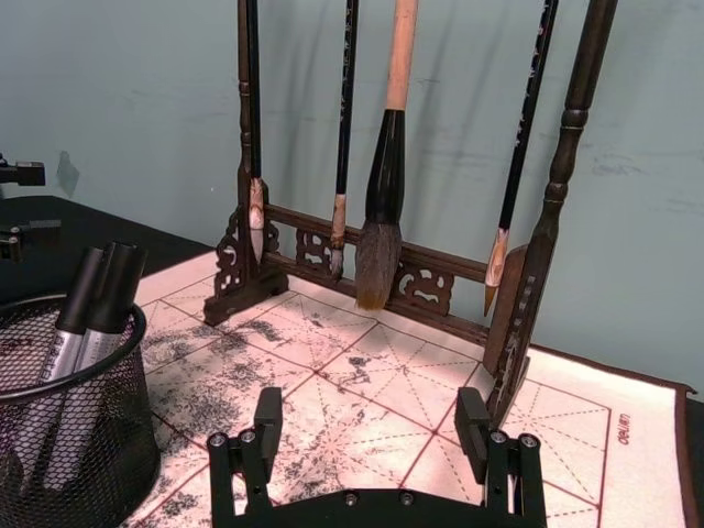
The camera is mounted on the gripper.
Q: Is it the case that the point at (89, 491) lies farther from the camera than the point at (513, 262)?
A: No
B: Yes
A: A
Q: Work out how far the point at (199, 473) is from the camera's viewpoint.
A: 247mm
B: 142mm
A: A
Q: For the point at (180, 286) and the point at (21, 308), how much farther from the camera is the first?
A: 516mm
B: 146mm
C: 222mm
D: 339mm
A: C
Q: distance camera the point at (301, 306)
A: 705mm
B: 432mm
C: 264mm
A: B
